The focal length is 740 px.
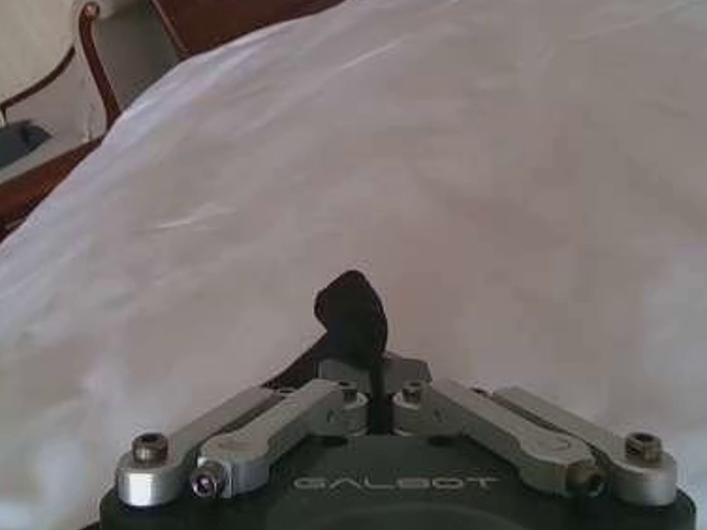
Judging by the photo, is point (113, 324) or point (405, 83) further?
point (405, 83)

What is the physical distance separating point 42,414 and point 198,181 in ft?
0.993

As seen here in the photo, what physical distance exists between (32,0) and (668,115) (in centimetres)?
351.9

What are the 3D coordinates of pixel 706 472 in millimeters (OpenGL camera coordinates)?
(102, -60, -220)

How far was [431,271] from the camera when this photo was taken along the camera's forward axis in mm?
367

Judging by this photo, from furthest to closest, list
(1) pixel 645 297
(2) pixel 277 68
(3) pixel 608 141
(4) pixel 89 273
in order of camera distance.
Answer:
(2) pixel 277 68 → (4) pixel 89 273 → (3) pixel 608 141 → (1) pixel 645 297

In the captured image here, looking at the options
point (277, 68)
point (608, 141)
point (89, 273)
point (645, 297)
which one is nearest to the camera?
point (645, 297)

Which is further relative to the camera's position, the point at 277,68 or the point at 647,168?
the point at 277,68

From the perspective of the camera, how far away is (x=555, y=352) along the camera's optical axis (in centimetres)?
28.6

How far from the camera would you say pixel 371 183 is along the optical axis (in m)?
0.488

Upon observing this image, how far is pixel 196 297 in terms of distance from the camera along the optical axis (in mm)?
463

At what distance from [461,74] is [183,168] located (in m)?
0.299

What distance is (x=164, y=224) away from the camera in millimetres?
608

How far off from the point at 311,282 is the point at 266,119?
0.381 meters

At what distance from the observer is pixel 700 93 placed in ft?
1.260

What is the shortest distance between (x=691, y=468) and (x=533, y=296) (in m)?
0.107

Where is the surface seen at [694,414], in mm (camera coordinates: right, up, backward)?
(106, -46, -237)

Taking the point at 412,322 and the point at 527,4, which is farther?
the point at 527,4

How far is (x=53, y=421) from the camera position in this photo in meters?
0.406

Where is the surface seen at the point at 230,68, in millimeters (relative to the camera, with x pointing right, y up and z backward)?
(-191, 304, -1119)

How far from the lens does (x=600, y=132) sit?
1.310ft

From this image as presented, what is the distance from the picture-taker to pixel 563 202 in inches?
14.27
